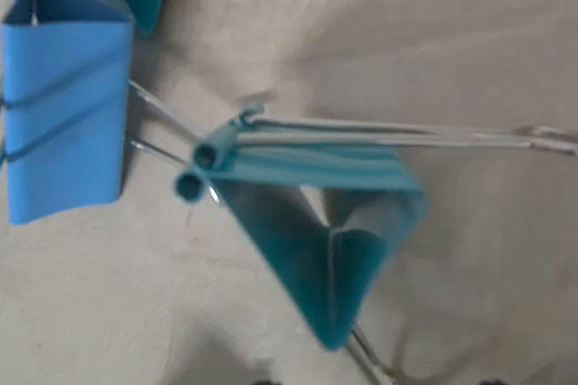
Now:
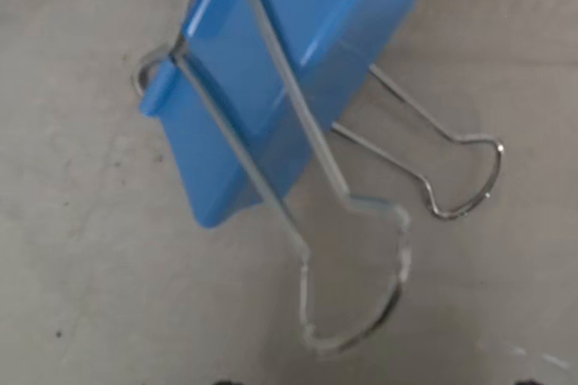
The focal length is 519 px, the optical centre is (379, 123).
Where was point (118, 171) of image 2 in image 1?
hidden
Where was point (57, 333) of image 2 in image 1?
out of view
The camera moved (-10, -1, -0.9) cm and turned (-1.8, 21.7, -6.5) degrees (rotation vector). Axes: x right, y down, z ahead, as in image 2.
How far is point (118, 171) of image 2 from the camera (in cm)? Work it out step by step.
In image 1: hidden, so can't triangulate
Depth ≈ 11.4 cm
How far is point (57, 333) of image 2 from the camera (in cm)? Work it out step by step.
In image 1: out of view, so can't triangulate
Depth ≈ 11.0 cm
